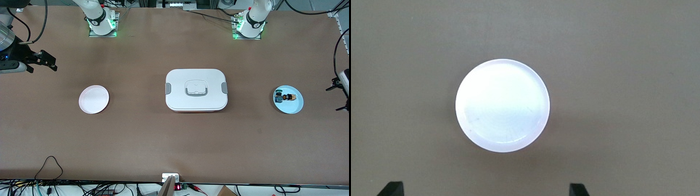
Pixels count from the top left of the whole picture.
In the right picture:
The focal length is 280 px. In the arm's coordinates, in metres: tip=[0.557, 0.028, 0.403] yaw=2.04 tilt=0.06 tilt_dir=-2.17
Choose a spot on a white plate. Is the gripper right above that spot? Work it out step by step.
White plate: at (503, 105)
Where the gripper would land: (507, 105)
Gap right in the image ≈ -0.008 m
Gap up in the image ≈ 0.002 m
Image right, in the arm's axes = (cos(yaw), sin(yaw)) = (cos(2.04), sin(2.04)) = (-0.452, 0.892)
Image up, in the arm's axes = (-sin(yaw), cos(yaw)) = (-0.892, -0.452)
Move = gap right × image right + gap up × image up = -0.008 × (-0.452, 0.892) + 0.002 × (-0.892, -0.452) = (0.002, -0.008) m
Goal = tip + move = (0.557, 0.028) + (0.002, -0.008) = (0.559, 0.020) m
Distance to move = √(0.002² + (-0.008)²) = 0.008 m
Lined up (within 0.02 m)? 0.008 < 0.02, so yes
